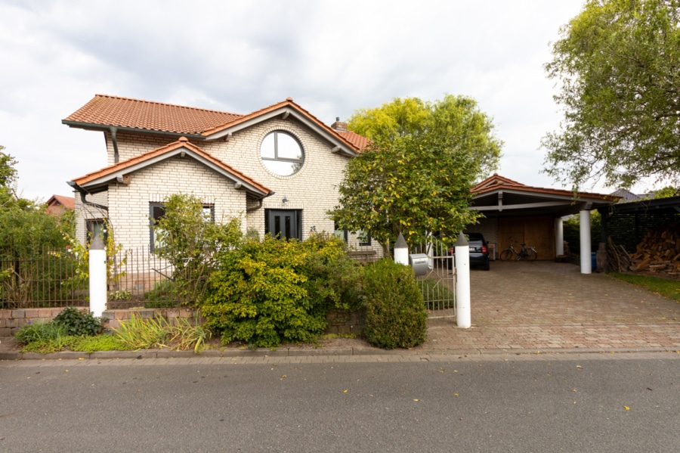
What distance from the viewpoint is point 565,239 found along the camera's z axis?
2006 cm

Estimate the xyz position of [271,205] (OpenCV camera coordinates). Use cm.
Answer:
(-248, -77, 1317)

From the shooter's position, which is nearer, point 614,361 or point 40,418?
point 40,418

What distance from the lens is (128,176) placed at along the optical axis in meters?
9.59

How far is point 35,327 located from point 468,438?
6851 mm

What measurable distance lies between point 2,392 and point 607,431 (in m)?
6.60

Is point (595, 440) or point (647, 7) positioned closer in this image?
point (595, 440)

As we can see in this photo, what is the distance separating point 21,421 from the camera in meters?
3.63

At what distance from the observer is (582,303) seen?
877 centimetres

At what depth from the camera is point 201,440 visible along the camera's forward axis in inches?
127

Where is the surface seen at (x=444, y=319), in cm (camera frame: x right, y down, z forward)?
(212, 189, 738)

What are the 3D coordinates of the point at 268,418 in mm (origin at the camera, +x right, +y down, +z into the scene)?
(-706, 1898, 3596)

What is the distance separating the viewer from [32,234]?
6.72 meters

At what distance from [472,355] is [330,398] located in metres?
2.61

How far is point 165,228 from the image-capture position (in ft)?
21.0

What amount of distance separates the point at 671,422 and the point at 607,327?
12.6ft

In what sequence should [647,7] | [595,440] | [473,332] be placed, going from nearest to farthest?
1. [595,440]
2. [473,332]
3. [647,7]

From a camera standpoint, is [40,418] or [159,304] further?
[159,304]

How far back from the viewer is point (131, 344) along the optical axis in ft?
19.1

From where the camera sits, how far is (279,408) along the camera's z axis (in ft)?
12.6

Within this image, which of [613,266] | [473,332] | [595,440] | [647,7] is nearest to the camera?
[595,440]

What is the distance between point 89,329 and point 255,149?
845cm

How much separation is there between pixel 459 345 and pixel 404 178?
4107mm
